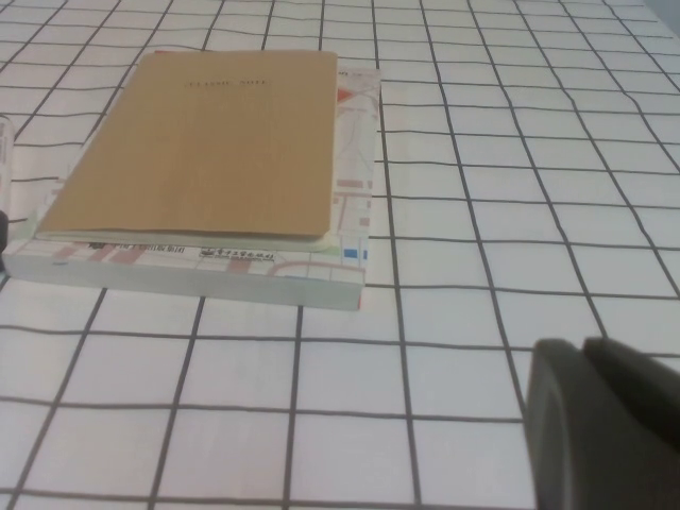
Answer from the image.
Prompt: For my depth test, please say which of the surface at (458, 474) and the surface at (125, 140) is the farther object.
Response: the surface at (125, 140)

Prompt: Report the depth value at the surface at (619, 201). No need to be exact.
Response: 39 cm

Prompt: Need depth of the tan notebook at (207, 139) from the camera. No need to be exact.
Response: 37 cm

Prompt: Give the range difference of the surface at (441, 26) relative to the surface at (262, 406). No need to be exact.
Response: 33 cm

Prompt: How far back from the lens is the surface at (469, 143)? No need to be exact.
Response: 43 cm

